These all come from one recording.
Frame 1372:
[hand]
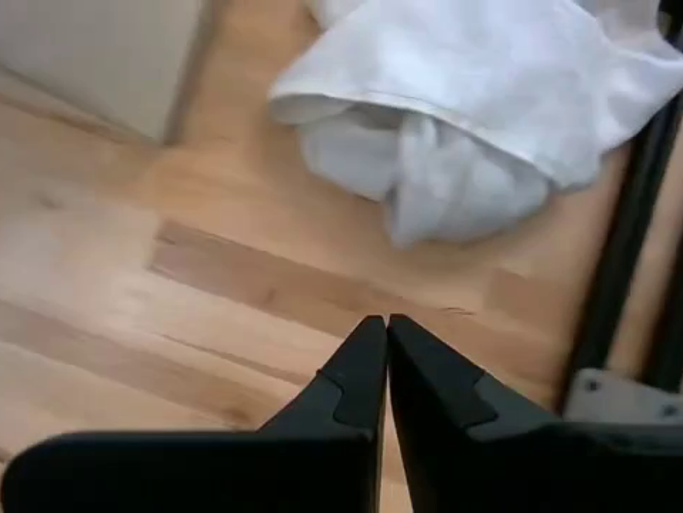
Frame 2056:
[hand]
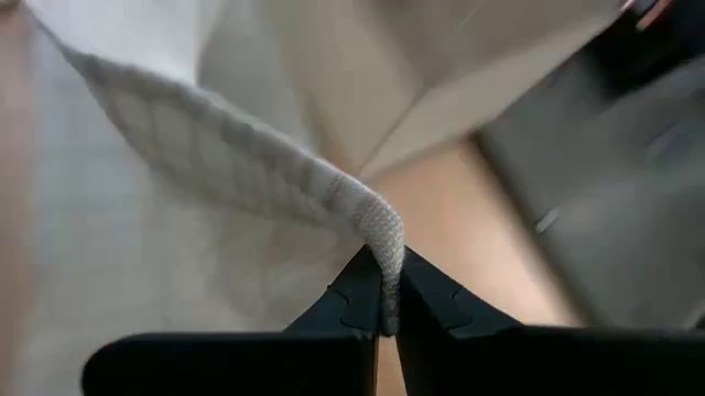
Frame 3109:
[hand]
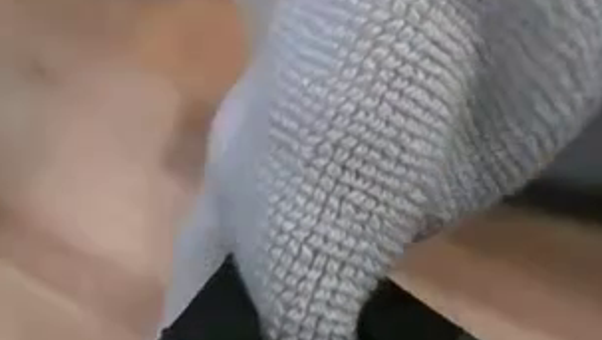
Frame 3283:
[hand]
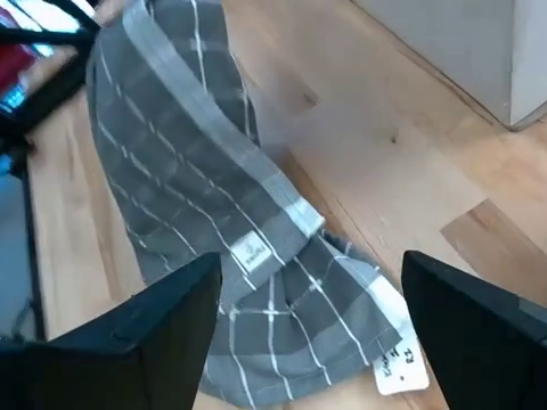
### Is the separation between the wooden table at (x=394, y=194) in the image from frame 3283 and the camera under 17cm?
no

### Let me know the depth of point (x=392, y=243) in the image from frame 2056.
about 9.4cm

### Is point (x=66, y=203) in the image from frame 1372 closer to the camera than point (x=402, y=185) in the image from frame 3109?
no

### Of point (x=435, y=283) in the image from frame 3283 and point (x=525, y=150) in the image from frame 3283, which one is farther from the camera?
point (x=525, y=150) in the image from frame 3283

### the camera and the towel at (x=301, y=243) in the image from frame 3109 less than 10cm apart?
yes

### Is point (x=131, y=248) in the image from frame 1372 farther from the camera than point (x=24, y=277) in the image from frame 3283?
no

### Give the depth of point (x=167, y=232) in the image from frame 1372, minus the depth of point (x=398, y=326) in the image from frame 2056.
27.0cm

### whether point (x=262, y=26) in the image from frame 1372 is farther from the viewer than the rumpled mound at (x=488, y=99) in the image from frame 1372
yes

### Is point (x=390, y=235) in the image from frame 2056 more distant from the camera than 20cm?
no

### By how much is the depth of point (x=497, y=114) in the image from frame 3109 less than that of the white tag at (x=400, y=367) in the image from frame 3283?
16.2cm

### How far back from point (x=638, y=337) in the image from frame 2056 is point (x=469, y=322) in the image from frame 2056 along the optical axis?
about 2.6cm

